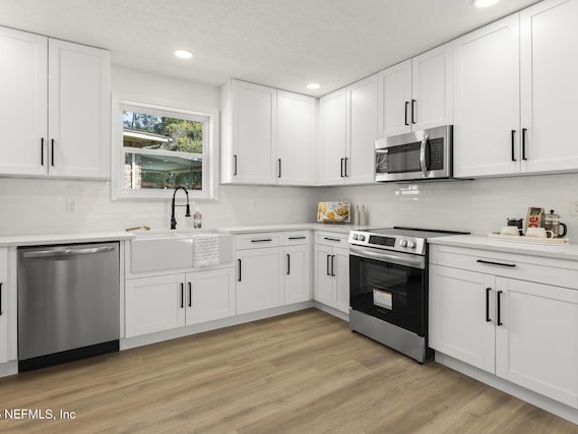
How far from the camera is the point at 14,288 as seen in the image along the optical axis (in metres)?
2.38

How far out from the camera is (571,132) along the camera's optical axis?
2110 millimetres

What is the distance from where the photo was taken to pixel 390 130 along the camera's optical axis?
129 inches

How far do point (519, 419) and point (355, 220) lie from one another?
8.18ft

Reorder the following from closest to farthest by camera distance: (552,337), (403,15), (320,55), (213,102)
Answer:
(552,337) < (403,15) < (320,55) < (213,102)

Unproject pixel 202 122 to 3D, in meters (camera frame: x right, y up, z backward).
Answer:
(-0.97, 1.06, -3.88)

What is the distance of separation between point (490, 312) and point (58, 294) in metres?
2.96

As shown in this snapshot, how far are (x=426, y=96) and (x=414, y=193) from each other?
96 centimetres

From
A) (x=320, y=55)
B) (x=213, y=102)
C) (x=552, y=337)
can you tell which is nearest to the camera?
(x=552, y=337)

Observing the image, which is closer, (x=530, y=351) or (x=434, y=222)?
(x=530, y=351)

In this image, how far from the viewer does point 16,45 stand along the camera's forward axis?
2589 mm

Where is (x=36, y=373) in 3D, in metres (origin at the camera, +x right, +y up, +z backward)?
(-1.77, -1.10, -2.43)

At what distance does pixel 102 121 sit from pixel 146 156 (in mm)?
682

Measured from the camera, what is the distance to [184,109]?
144 inches

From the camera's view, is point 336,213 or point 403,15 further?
point 336,213

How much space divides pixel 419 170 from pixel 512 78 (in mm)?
895

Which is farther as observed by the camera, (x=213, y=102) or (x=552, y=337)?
(x=213, y=102)

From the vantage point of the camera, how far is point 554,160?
2192 mm

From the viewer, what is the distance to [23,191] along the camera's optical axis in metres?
2.89

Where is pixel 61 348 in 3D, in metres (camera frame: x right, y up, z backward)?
(-1.65, -0.95, -2.52)

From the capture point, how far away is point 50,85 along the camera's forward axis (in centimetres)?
270

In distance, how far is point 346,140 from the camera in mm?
3786

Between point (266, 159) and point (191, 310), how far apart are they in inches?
69.4
